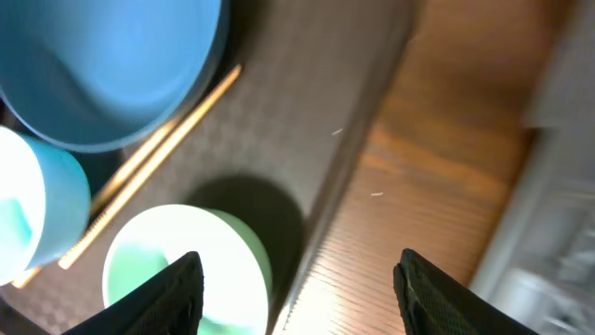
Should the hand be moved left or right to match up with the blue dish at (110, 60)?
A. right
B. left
B
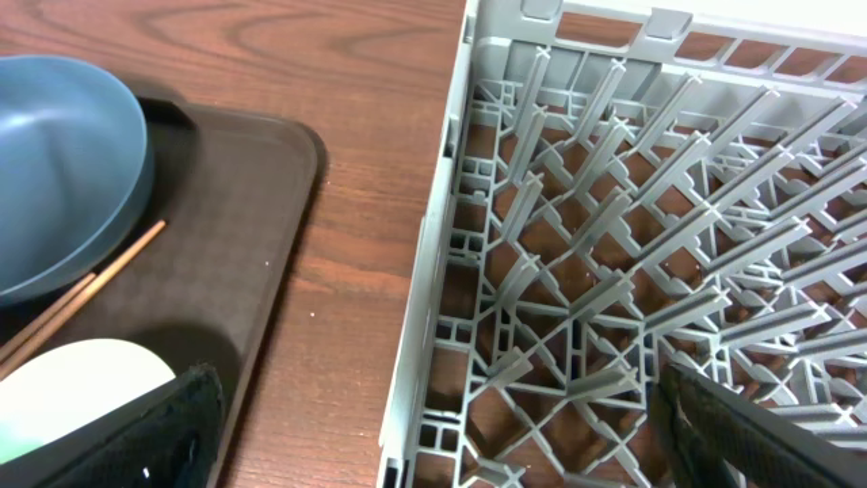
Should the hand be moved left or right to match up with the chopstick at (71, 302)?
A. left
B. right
A
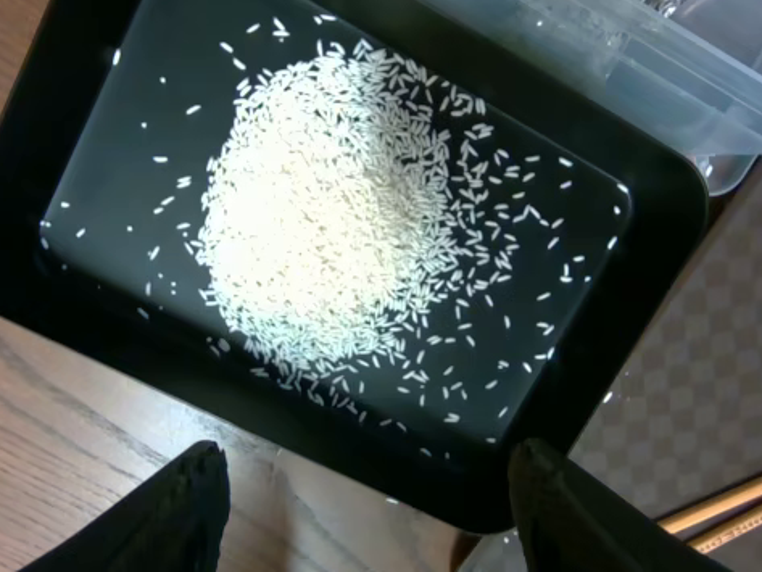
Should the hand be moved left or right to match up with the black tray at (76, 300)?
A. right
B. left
B
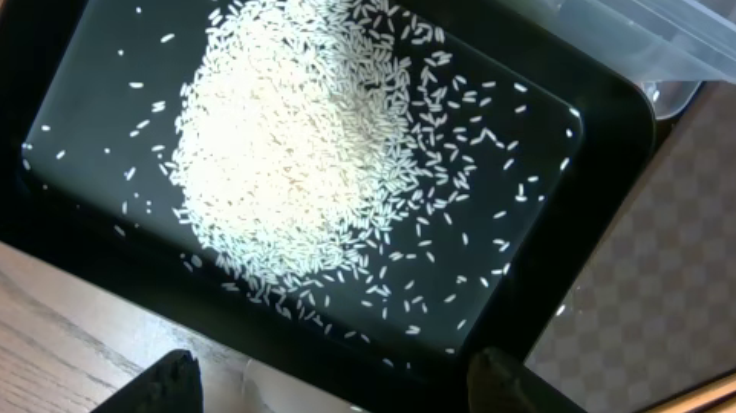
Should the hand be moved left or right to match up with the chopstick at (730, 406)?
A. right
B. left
A
